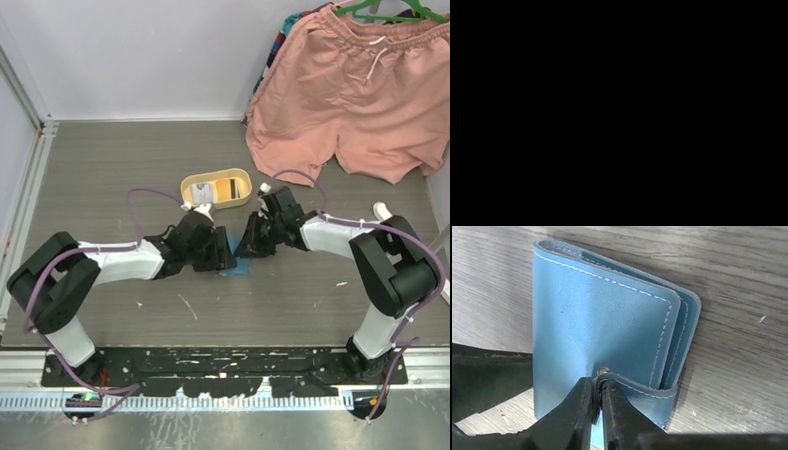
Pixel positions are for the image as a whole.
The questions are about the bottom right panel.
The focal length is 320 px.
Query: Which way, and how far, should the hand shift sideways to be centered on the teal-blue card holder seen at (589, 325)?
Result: Left by 0.1 in
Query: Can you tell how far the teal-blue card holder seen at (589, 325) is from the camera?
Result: 5.4 in
